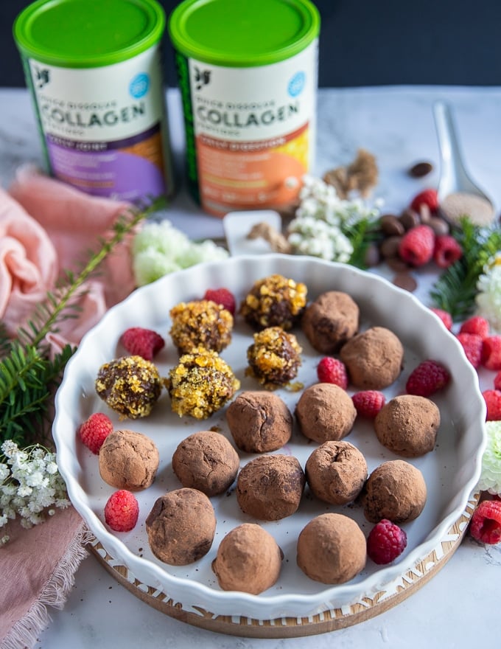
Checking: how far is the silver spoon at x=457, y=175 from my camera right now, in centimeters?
The estimated depth of the silver spoon at x=457, y=175 from the camera is 81.3 cm.
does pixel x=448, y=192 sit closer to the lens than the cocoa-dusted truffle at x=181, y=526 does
no
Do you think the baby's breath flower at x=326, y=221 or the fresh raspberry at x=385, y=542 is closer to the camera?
Between the baby's breath flower at x=326, y=221 and the fresh raspberry at x=385, y=542, the one that comes first in depth is the fresh raspberry.
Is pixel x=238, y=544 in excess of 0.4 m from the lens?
yes
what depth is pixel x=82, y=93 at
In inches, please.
Looking through the camera, pixel x=82, y=93 is about 28.4 in away.
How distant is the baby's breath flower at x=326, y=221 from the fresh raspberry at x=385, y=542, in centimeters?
The 3D distance between the fresh raspberry at x=385, y=542 and the baby's breath flower at x=326, y=221 comes to 25.4 cm.
